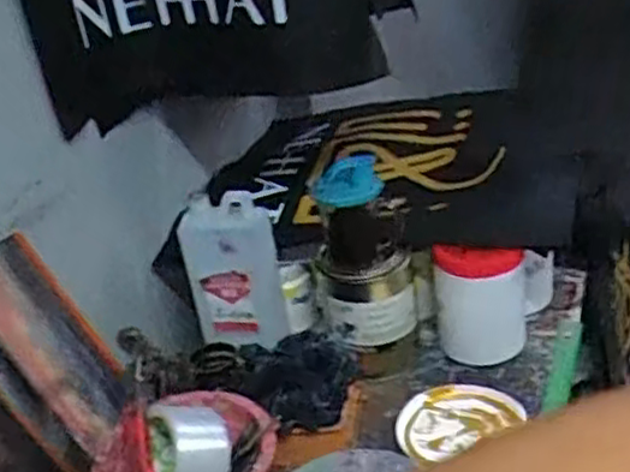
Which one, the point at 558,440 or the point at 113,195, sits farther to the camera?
the point at 113,195

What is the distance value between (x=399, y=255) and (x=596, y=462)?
596 mm

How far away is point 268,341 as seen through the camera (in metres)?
1.005

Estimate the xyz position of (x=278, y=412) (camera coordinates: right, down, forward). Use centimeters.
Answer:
(-3.6, 17.4, 81.7)

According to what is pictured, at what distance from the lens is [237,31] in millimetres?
927

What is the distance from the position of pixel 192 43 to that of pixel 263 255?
0.258 meters

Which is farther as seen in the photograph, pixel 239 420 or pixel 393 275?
pixel 393 275

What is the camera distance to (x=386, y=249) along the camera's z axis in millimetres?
904

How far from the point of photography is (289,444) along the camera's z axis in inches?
32.76

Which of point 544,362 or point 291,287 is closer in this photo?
point 544,362

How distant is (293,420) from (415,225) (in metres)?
0.333

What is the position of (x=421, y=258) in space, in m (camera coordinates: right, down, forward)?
(0.125, 0.027, 0.973)

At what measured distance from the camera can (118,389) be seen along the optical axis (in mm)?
853

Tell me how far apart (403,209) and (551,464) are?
708mm

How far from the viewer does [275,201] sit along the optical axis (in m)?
1.070

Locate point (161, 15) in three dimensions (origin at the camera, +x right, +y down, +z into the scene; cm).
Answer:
(-17.3, -24.9, 93.5)

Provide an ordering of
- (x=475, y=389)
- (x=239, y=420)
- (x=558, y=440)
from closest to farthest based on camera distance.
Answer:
(x=558, y=440) → (x=239, y=420) → (x=475, y=389)

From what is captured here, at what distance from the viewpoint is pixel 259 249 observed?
3.208 feet

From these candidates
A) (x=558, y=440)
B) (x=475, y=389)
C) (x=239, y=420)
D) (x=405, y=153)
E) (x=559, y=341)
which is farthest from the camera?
(x=405, y=153)

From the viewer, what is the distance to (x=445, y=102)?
1202mm

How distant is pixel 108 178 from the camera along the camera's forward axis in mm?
1020

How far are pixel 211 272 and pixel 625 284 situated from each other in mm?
758

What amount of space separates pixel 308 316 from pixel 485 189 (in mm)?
285
